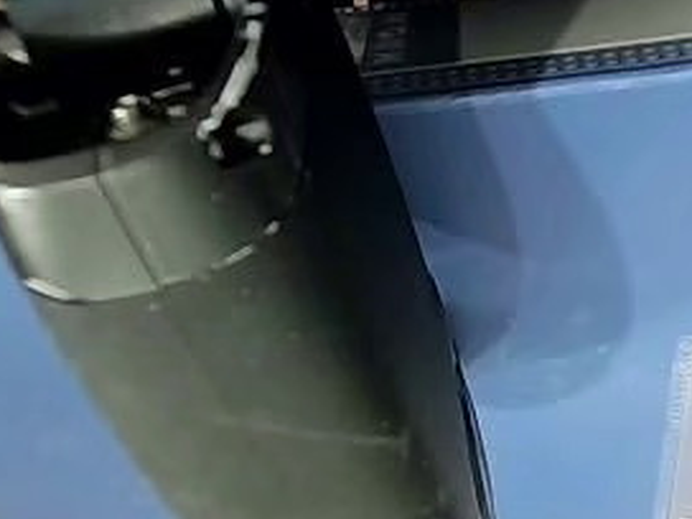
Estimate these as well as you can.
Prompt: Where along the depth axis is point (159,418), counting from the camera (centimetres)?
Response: Depth: 7.2 cm.

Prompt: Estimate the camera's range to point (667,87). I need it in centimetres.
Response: Its depth is about 8.1 cm.

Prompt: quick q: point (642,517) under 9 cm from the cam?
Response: no

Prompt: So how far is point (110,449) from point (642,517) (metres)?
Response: About 0.101 m.

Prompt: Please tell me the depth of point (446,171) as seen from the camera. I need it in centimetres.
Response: The camera is 9.3 cm from point (446,171).

